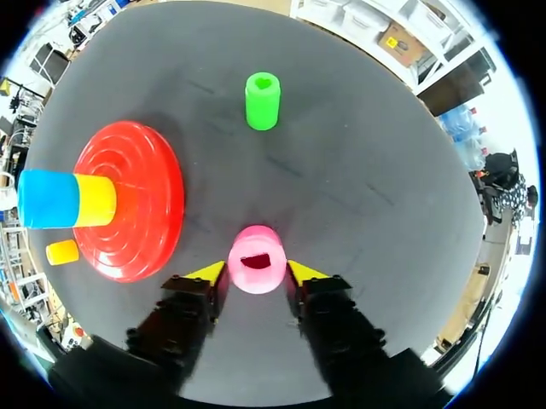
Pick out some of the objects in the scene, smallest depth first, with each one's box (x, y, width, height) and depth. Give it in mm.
1. green cylinder: [245, 72, 36, 58], 102 mm
2. red plate: [73, 121, 111, 162], 128 mm

